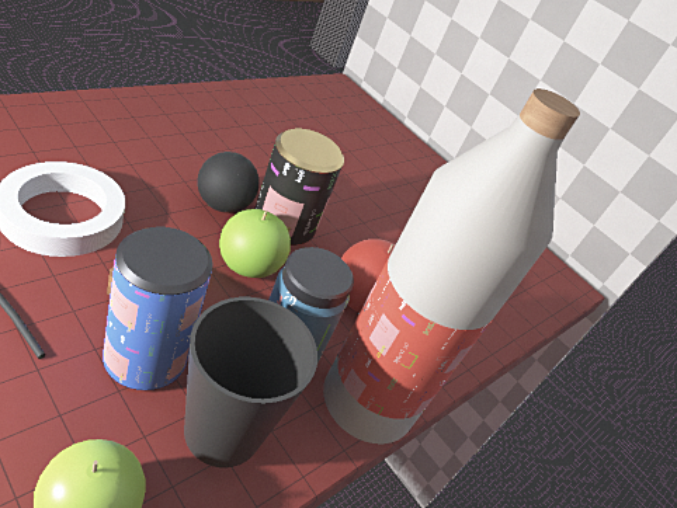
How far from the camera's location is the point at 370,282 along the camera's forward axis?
0.559 meters

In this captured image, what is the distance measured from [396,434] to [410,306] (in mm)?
149

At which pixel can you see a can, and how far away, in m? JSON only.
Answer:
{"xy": [155, 306], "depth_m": 0.398}

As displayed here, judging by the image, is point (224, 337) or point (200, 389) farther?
point (224, 337)

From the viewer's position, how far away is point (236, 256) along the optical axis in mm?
554

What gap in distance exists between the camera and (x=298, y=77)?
95.2 cm

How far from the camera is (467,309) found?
390 millimetres

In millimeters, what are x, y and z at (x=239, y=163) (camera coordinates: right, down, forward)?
(-105, -96, 614)

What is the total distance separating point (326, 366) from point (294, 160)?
7.92 inches

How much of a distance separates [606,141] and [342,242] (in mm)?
363

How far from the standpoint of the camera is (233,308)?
0.422 metres

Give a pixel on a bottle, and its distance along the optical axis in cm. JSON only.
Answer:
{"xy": [450, 272], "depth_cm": 37.4}

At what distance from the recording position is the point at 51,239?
1.701ft

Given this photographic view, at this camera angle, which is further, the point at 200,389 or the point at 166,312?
the point at 166,312

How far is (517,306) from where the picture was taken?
70.1 cm

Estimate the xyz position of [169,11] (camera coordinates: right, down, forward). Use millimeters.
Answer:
(-714, -1021, 2430)

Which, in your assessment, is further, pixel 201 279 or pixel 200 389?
pixel 201 279

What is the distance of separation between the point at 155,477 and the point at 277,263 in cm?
22.0

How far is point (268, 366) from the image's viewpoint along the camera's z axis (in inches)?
17.92
